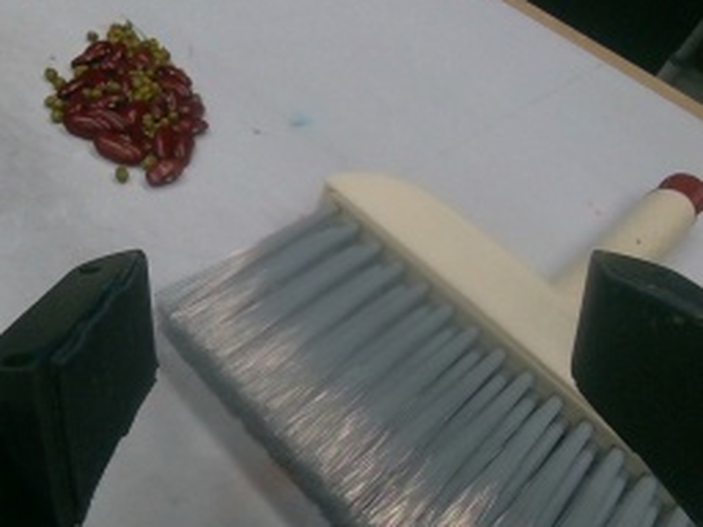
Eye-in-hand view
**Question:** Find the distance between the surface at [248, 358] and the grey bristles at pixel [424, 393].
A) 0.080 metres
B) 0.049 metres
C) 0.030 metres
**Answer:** B)

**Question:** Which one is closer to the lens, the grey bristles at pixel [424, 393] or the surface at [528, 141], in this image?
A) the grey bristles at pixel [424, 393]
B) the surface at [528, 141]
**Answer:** A)

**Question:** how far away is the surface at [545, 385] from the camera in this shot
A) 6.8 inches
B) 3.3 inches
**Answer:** A)

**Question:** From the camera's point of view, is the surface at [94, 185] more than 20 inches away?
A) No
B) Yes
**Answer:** A)

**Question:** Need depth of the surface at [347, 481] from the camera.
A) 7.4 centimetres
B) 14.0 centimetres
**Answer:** B)

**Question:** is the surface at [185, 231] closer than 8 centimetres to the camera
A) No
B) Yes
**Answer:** A)

